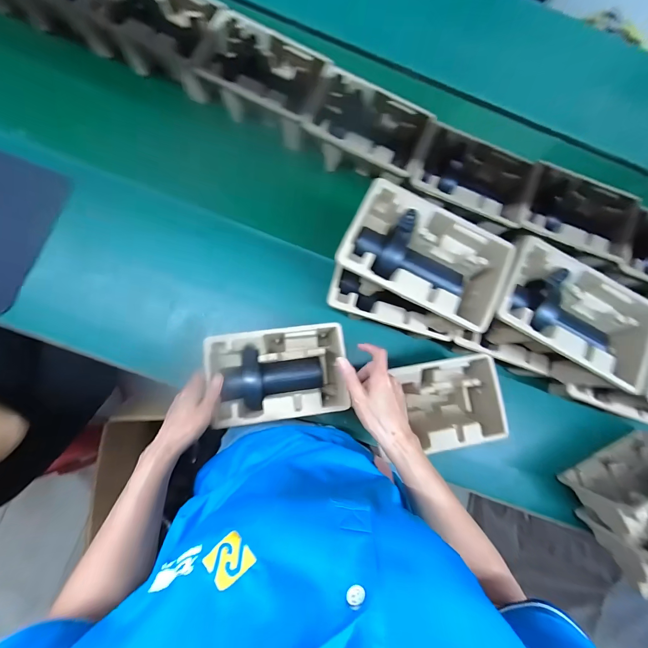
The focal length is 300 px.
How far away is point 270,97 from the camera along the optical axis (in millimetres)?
541

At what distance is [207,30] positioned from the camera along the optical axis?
56.3 centimetres

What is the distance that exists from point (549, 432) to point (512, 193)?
49.2 cm

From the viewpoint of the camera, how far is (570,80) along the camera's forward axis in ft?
3.00

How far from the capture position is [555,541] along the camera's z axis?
897mm

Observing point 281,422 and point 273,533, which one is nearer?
point 273,533

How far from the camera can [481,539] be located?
32.8 centimetres

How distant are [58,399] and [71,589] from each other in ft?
1.80

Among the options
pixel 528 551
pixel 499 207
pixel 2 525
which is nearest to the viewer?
pixel 499 207

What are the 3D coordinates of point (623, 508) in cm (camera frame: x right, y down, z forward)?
(50.4, 31.2, 50.1)

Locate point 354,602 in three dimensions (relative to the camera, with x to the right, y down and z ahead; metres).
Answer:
(0.017, 0.158, 0.169)

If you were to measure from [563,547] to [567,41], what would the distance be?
1.49 metres

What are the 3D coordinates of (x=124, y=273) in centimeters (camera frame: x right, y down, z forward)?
(-43.2, -11.0, 64.3)

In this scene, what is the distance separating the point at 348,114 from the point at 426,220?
332 mm

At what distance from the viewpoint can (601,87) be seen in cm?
87.3

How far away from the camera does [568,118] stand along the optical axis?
0.91 metres

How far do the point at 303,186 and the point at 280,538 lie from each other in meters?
0.83

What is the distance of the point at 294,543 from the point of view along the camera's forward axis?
193mm

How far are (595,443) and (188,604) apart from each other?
2.610 ft

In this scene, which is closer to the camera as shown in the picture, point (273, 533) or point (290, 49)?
point (273, 533)

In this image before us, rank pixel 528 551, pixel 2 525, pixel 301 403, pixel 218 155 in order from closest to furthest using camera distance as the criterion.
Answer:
pixel 301 403 → pixel 218 155 → pixel 528 551 → pixel 2 525

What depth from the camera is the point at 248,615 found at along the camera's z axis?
154mm
